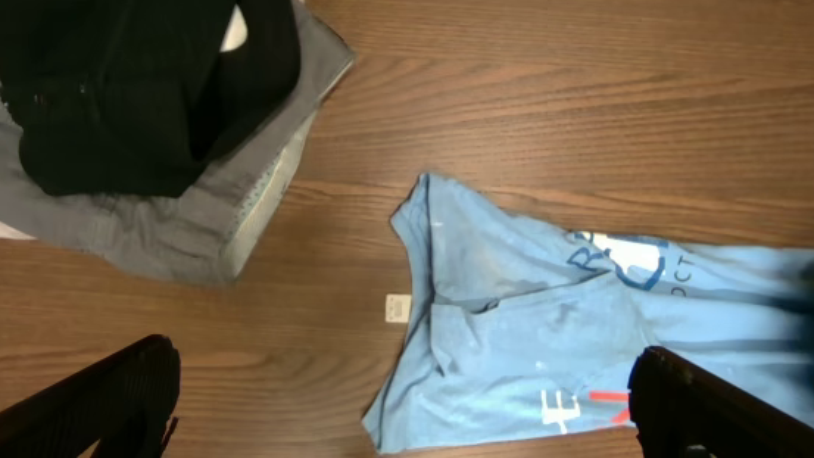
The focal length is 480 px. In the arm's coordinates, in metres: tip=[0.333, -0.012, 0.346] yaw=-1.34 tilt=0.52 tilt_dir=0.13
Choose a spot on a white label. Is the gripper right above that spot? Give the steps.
White label: at (398, 301)
Where the gripper would land: (382, 252)
Gap right in the image ≈ 0.015 m
Gap up in the image ≈ -0.045 m
Image right, in the arm's axes = (cos(yaw), sin(yaw)) = (cos(-1.34), sin(-1.34)) = (0.229, -0.973)
Image up, in the arm's axes = (-sin(yaw), cos(yaw)) = (0.973, 0.229)
Move = gap right · image right + gap up · image up = 0.015 · (0.229, -0.973) + (-0.045) · (0.973, 0.229) = (-0.040, -0.025) m
New position = tip + move = (0.333, -0.012) + (-0.040, -0.025) = (0.293, -0.037) m
Distance to move = √((-0.040)² + (-0.025)²) = 0.047 m
Lined up (within 0.02 m)? 0.047 ≥ 0.02, so no
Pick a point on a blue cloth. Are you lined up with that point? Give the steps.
Blue cloth: at (545, 301)
Where the gripper would land: (382, 252)
Gap right in the image ≈ 0.145 m
Gap up in the image ≈ -0.040 m
Image right, in the arm's axes = (cos(yaw), sin(yaw)) = (cos(-1.34), sin(-1.34)) = (0.229, -0.973)
Image up, in the arm's axes = (-sin(yaw), cos(yaw)) = (0.973, 0.229)
Move = gap right · image right + gap up · image up = 0.145 · (0.229, -0.973) + (-0.040) · (0.973, 0.229) = (-0.006, -0.150) m
New position = tip + move = (0.333, -0.012) + (-0.006, -0.150) = (0.327, -0.162) m
Distance to move = √((-0.006)² + (-0.150)²) = 0.150 m
Lined up (within 0.02 m)? 0.150 ≥ 0.02, so no
